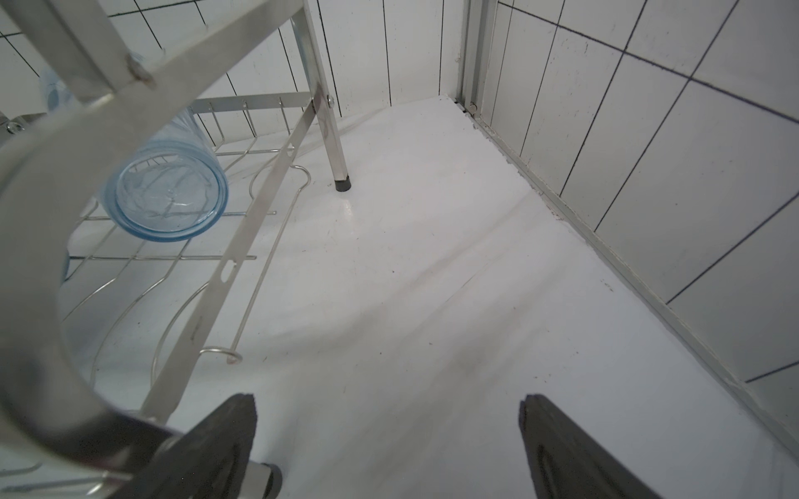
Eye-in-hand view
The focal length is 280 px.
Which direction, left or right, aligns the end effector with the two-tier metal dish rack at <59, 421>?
Left

